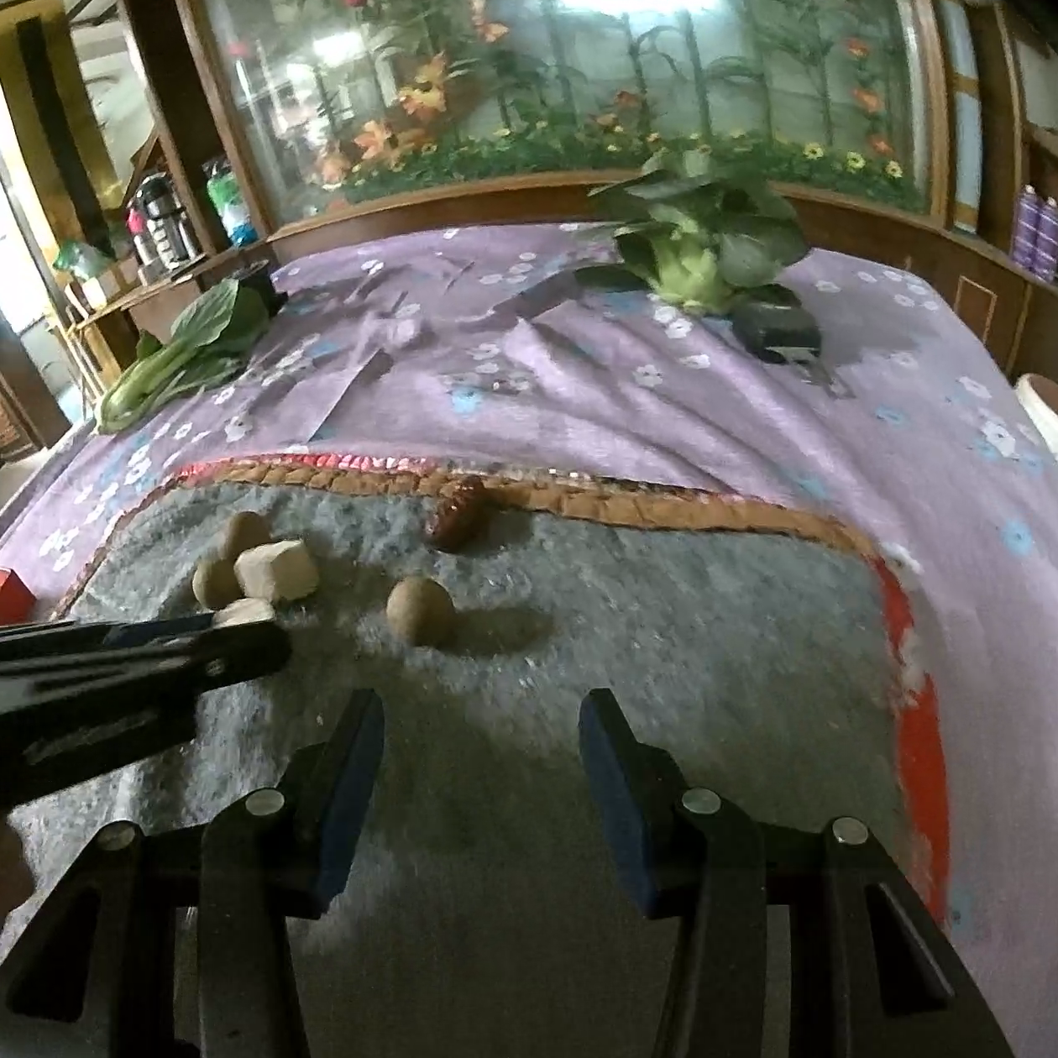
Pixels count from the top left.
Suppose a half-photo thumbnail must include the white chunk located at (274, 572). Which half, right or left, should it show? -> Left
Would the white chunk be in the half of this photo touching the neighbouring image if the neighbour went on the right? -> No
